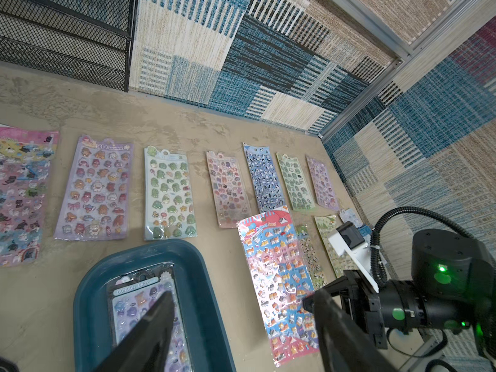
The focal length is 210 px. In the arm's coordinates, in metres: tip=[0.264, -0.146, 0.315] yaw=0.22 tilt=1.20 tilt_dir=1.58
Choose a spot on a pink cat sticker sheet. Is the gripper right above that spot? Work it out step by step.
Pink cat sticker sheet: at (3, 196)
Where the gripper would land: (146, 340)
Gap right in the image ≈ -0.241 m
Gap up in the image ≈ 0.151 m
Image right, in the arm's axes = (cos(yaw), sin(yaw)) = (cos(0.22), sin(0.22)) = (0.976, 0.218)
Image up, in the arm's axes = (-sin(yaw), cos(yaw)) = (-0.218, 0.976)
Move = gap right * image right + gap up * image up = -0.241 * (0.976, 0.218) + 0.151 * (-0.218, 0.976) = (-0.268, 0.095) m
Target = tip + move = (0.264, -0.146) + (-0.268, 0.095) = (-0.004, -0.051) m
Length of the move = sqrt((-0.268)^2 + 0.095^2) = 0.284 m
Lined up (within 0.02 m)? 0.284 >= 0.02, so no
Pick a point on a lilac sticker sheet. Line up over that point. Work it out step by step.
Lilac sticker sheet: at (138, 299)
Where the gripper would land: (146, 340)
Gap right in the image ≈ -0.025 m
Gap up in the image ≈ 0.047 m
Image right, in the arm's axes = (cos(yaw), sin(yaw)) = (cos(0.22), sin(0.22)) = (0.976, 0.218)
Image up, in the arm's axes = (-sin(yaw), cos(yaw)) = (-0.218, 0.976)
Move = gap right * image right + gap up * image up = -0.025 * (0.976, 0.218) + 0.047 * (-0.218, 0.976) = (-0.035, 0.040) m
Target = tip + move = (0.264, -0.146) + (-0.035, 0.040) = (0.229, -0.106) m
Length of the move = sqrt((-0.035)^2 + 0.040^2) = 0.053 m
Lined up before the move (within 0.02 m)? 0.053 >= 0.02, so no
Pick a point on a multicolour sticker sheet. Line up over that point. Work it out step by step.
Multicolour sticker sheet: at (276, 283)
Where the gripper would land: (146, 340)
Gap right in the image ≈ 0.174 m
Gap up in the image ≈ 0.073 m
Image right, in the arm's axes = (cos(yaw), sin(yaw)) = (cos(0.22), sin(0.22)) = (0.976, 0.218)
Image up, in the arm's axes = (-sin(yaw), cos(yaw)) = (-0.218, 0.976)
Move = gap right * image right + gap up * image up = 0.174 * (0.976, 0.218) + 0.073 * (-0.218, 0.976) = (0.154, 0.109) m
Target = tip + move = (0.264, -0.146) + (0.154, 0.109) = (0.418, -0.037) m
Length of the move = sqrt(0.154^2 + 0.109^2) = 0.189 m
Lined up before the move (within 0.02 m)? 0.189 >= 0.02, so no
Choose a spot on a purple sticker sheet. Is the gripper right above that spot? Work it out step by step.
Purple sticker sheet: at (94, 190)
Where the gripper would land: (146, 340)
Gap right in the image ≈ -0.142 m
Gap up in the image ≈ 0.197 m
Image right, in the arm's axes = (cos(yaw), sin(yaw)) = (cos(0.22), sin(0.22)) = (0.976, 0.218)
Image up, in the arm's axes = (-sin(yaw), cos(yaw)) = (-0.218, 0.976)
Move = gap right * image right + gap up * image up = -0.142 * (0.976, 0.218) + 0.197 * (-0.218, 0.976) = (-0.182, 0.161) m
Target = tip + move = (0.264, -0.146) + (-0.182, 0.161) = (0.082, 0.015) m
Length of the move = sqrt((-0.182)^2 + 0.161^2) = 0.243 m
Lined up (within 0.02 m)? 0.243 >= 0.02, so no
